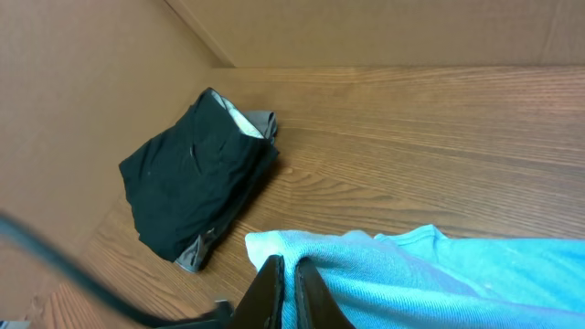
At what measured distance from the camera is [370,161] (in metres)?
0.474

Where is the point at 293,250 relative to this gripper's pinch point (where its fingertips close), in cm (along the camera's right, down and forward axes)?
(0.2, -0.6, 0.2)

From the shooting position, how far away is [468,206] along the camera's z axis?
374mm

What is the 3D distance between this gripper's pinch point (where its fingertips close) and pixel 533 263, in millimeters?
329

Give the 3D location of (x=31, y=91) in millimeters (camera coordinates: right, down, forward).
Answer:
(-516, -143, 587)

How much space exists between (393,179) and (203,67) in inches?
26.42

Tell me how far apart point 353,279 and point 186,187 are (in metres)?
0.423

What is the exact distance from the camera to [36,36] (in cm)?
57.4

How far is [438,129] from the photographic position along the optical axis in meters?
0.449

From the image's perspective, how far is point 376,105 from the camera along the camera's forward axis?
530 millimetres

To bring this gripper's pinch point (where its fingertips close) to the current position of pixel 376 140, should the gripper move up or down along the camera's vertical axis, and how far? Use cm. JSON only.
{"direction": "up", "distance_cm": 7.3}

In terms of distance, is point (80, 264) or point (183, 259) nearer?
point (183, 259)

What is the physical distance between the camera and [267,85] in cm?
72.2

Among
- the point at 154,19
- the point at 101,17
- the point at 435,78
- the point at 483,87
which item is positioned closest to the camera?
the point at 483,87

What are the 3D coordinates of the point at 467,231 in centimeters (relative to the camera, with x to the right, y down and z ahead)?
(21.7, 8.4, 36.0)

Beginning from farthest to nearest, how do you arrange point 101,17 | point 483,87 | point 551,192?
point 101,17 > point 483,87 > point 551,192

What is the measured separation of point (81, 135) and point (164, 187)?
1.021ft

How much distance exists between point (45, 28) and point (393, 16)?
2.168ft

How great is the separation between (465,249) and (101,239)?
75.6cm

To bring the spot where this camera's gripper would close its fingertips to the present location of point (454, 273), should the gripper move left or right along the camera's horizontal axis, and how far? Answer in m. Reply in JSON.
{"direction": "right", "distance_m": 0.180}

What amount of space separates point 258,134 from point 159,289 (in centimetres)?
33.8

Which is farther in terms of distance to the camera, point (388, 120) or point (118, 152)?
point (118, 152)

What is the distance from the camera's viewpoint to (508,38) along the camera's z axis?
41.6 centimetres

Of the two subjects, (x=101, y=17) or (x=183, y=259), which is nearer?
(x=183, y=259)

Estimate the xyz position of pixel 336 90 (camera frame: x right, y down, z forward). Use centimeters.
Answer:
(9.5, -14.7, 59.8)

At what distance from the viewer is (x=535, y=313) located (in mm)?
261

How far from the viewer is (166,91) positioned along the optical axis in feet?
2.635
